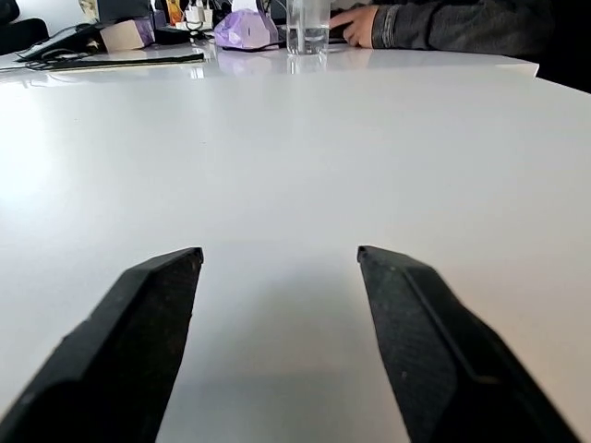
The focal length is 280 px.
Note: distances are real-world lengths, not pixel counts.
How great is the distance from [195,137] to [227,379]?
7.88 inches

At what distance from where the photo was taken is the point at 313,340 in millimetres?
94

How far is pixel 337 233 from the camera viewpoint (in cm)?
13.5

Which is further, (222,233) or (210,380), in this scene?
(222,233)

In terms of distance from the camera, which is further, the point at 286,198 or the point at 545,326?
the point at 286,198

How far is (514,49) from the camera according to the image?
1.516ft

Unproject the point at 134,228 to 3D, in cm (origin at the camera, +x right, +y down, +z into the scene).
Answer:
(-7.9, -0.5, 14.1)

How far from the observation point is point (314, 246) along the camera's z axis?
5.04 inches

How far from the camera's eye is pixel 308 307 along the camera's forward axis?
0.103 meters

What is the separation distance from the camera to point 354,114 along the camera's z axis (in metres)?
0.262

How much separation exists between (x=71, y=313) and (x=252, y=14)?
653 mm

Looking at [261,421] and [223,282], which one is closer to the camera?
[261,421]

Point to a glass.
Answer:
(307, 26)

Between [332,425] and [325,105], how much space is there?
0.278m

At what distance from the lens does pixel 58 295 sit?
110mm

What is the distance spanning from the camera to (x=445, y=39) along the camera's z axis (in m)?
0.502

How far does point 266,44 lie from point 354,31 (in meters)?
0.180

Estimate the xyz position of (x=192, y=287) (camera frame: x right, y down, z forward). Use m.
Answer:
(-0.032, 0.016, 0.092)
